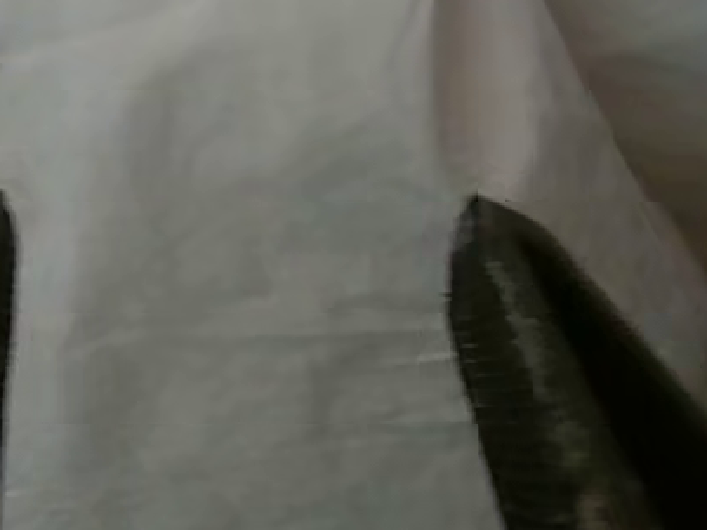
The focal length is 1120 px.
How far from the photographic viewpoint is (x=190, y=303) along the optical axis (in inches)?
11.30

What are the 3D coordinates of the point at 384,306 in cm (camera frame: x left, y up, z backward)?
(-0.6, -1.0, -28.7)

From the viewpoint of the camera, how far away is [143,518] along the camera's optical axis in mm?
355

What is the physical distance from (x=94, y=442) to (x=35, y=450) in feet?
0.06

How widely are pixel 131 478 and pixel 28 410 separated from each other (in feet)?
0.14

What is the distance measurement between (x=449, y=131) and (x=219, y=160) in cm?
5.1

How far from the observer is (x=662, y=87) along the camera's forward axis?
308mm

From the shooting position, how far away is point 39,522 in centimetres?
35.8

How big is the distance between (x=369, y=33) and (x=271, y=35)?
0.02 meters

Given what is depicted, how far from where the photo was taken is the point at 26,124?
25.5 centimetres

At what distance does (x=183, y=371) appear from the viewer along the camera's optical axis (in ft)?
1.00

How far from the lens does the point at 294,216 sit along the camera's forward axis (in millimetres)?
266

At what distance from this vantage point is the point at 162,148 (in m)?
0.26

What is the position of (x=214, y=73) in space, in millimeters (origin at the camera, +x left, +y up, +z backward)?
(31, 42, -243)

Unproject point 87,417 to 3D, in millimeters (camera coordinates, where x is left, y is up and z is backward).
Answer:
(78, -45, -319)

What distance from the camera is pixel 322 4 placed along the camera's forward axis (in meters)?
0.23

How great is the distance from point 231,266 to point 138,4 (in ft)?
0.24

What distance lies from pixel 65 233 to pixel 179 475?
10.0 centimetres
